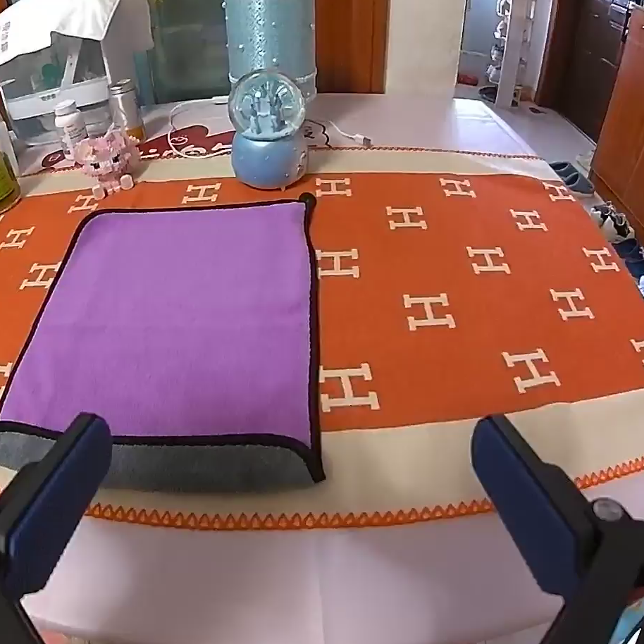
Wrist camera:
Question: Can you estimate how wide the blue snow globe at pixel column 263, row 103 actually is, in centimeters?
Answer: approximately 8.3 centimeters

